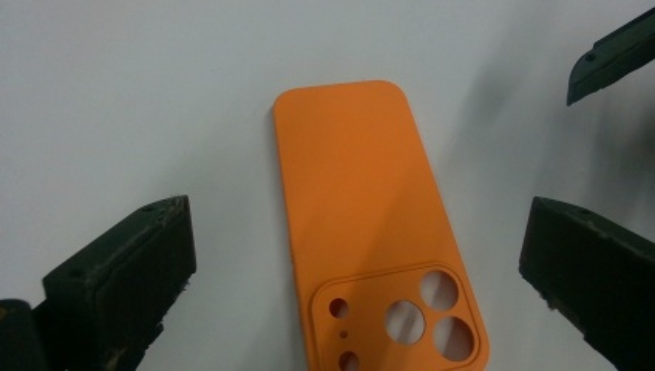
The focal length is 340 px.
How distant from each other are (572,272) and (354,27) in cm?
19.8

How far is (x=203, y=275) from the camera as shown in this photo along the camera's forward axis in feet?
0.497

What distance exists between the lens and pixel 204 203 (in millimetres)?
166

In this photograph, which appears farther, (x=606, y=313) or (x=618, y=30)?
(x=618, y=30)

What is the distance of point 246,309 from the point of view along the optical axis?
0.146 m

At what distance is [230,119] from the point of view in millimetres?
187

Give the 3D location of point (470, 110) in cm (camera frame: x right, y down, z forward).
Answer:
(8.5, -4.5, 19.8)

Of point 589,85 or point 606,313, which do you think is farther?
point 589,85

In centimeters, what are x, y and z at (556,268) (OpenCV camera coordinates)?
(5.0, 1.8, 7.3)

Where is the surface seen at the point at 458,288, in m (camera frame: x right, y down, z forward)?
(0.056, 0.044, 0.143)

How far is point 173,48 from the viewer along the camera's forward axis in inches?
8.12

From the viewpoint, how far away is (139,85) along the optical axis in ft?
0.634

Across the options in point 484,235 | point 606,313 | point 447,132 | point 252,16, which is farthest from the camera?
point 252,16

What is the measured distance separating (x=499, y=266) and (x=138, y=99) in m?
0.212

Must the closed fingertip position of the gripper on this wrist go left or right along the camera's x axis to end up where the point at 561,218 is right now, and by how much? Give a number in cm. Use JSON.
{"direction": "right", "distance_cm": 3.9}

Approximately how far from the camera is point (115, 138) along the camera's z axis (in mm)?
178

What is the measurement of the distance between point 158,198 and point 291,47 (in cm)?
12.1

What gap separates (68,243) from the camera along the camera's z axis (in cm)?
15.4

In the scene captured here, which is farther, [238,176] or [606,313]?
[238,176]

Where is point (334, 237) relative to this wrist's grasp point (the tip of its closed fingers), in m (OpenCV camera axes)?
(-0.007, 0.016, 0.037)

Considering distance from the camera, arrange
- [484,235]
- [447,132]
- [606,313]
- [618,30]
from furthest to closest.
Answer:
1. [447,132]
2. [484,235]
3. [618,30]
4. [606,313]

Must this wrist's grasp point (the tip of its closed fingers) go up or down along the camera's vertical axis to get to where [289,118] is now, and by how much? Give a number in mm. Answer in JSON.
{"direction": "up", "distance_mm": 43}

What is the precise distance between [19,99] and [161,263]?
0.188 m

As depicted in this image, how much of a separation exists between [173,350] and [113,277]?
0.323 ft

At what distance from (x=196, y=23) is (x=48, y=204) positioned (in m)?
0.136

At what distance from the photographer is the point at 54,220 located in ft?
0.520

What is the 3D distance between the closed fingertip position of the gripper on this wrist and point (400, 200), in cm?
5.3
